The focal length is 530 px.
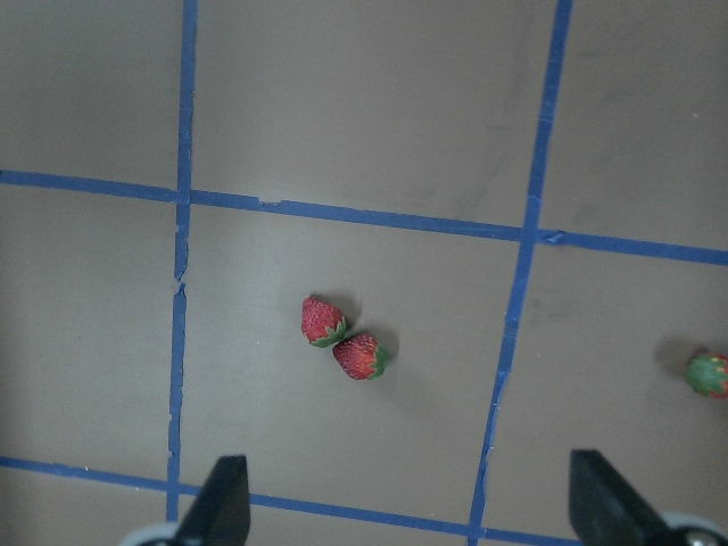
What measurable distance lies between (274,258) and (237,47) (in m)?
0.145

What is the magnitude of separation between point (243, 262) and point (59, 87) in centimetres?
17.5

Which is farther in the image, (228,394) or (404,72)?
(228,394)

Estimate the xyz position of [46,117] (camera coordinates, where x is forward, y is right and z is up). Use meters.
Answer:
(0.372, -0.226, 0.111)

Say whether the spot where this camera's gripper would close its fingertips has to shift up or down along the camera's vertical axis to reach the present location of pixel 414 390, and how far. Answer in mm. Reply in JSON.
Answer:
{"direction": "down", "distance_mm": 29}

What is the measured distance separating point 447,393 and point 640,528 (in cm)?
28.8

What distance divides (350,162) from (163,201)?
138 millimetres

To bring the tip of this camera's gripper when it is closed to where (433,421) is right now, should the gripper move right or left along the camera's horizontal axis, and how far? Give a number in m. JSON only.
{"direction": "right", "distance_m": 0.040}

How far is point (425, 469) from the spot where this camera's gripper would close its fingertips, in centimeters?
26.8

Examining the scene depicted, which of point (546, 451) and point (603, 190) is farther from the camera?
point (546, 451)

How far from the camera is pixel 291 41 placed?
350 mm

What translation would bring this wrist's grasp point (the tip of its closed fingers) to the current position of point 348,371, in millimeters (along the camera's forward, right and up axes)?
(207, -24, -10)

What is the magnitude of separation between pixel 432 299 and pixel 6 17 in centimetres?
35.4

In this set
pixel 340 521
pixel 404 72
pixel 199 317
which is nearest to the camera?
pixel 404 72

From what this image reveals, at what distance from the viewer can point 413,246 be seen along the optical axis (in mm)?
374

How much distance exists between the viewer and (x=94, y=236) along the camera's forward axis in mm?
388

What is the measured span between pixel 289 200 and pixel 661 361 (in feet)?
0.949

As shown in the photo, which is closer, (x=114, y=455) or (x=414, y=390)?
(x=414, y=390)

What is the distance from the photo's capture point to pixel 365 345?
0.368m

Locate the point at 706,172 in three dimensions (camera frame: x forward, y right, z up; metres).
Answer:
(0.349, 0.226, 0.068)

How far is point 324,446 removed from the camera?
41.2 centimetres

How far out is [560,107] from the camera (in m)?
0.347

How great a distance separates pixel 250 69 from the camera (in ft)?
1.168

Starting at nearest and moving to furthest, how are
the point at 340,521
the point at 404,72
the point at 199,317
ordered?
the point at 404,72 → the point at 199,317 → the point at 340,521

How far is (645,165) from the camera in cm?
35.1

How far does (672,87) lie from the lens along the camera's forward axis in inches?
13.37

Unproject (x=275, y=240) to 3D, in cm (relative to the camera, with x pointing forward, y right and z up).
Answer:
(38.0, -6.4, 2.4)
